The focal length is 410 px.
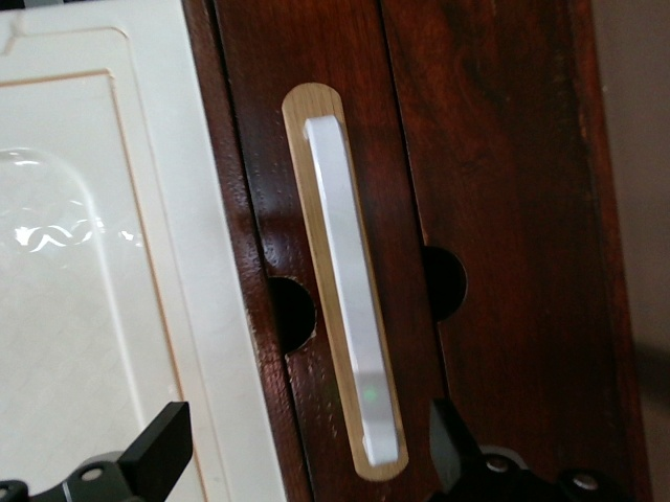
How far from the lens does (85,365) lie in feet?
0.669

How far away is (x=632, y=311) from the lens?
0.722 feet

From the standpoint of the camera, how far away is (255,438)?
21.5 cm

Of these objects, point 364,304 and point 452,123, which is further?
point 452,123

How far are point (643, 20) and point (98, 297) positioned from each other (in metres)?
0.288

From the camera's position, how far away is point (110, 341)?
0.203m

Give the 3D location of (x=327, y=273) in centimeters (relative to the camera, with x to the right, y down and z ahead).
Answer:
(-0.5, 0.8, 20.3)

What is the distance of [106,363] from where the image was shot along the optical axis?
204 mm

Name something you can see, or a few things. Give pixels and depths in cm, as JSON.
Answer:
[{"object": "white handle", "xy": [351, 304], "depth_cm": 17.8}, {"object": "drawer", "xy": [512, 208], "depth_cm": 21.3}]

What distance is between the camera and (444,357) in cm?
21.7

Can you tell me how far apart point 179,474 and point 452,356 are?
14.3 cm

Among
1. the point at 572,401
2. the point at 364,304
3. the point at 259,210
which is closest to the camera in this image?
the point at 364,304

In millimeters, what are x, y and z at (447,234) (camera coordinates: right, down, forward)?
(57, -11, 211)

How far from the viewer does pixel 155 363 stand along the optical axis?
206mm

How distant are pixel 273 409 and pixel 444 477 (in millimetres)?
110

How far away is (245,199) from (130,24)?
0.317ft

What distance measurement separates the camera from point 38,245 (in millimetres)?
196

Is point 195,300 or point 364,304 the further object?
point 195,300
